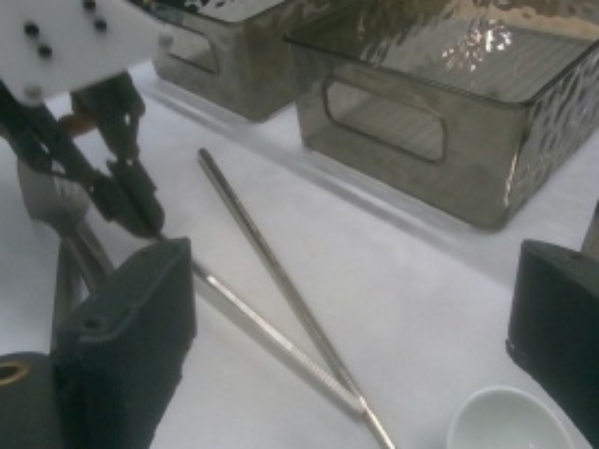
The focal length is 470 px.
Input: Is the spoon @ x=506, y=447 less than 70 mm from the camera? (Y/N)
Output: N.
Input: Is the surface at x=144, y=434 less than 100 mm from the camera? (Y/N)
Output: Y.
Input: Is the surface at x=482, y=424 less than 100 mm from the camera? (Y/N)
Output: N.
